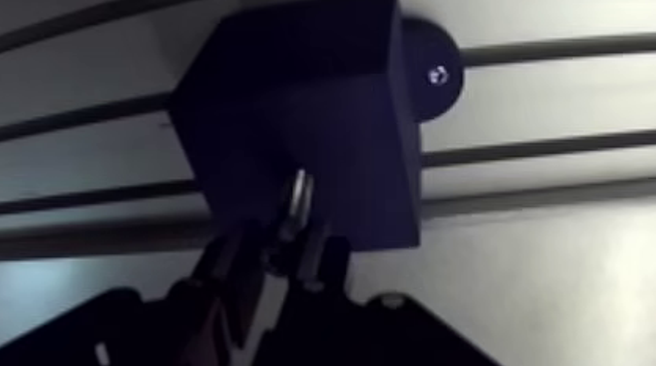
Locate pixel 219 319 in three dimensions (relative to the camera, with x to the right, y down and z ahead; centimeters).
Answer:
(-2.5, 3.1, 13.6)

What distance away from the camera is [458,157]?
0.283 m

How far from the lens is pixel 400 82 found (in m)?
0.209

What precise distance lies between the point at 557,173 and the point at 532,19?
0.082 meters

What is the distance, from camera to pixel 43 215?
1.114ft

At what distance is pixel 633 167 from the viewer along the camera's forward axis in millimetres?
268

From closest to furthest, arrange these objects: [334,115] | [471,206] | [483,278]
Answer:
[334,115]
[471,206]
[483,278]

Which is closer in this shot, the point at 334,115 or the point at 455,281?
the point at 334,115

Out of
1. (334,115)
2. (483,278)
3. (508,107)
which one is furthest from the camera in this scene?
(483,278)

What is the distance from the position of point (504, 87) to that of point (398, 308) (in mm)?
158

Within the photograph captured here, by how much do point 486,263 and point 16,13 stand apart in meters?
0.271

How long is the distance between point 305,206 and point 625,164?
16.9 cm

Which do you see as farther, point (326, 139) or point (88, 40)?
point (88, 40)

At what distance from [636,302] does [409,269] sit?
133 millimetres

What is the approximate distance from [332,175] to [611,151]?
0.148 metres

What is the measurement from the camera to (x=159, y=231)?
0.328 metres

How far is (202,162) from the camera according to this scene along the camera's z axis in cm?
20.3

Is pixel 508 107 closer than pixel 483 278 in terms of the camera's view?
Yes

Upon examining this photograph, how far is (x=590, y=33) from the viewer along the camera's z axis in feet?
0.761

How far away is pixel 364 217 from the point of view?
0.687ft

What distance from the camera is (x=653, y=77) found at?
0.238 metres

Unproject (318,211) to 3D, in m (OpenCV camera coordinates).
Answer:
(-0.003, 0.010, 0.210)

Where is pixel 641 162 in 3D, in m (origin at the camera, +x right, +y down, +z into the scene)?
(0.152, -0.010, 0.266)
